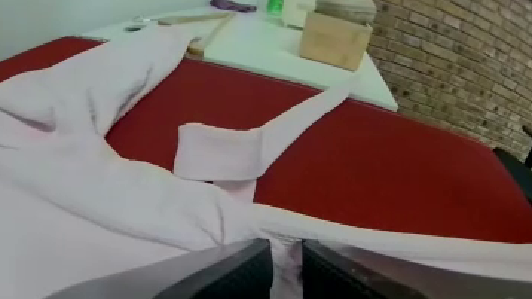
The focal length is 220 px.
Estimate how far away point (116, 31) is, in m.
0.37
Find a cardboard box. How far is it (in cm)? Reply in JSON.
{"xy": [338, 42], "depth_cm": 36.9}
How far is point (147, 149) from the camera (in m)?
0.15
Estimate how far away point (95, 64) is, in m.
0.23
